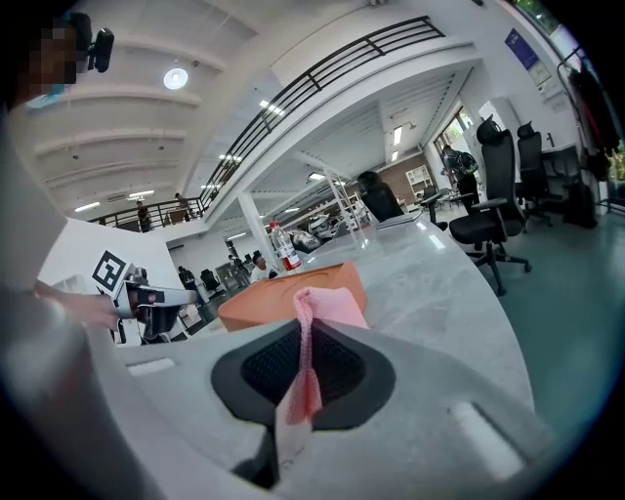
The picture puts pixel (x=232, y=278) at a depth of 4.59 m.
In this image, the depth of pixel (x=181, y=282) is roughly 2.39 m.
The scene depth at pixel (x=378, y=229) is 0.76 m.
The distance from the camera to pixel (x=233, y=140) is 2.98 m.
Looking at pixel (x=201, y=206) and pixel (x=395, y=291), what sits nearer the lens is pixel (x=395, y=291).
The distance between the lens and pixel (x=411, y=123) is 2.55 m.
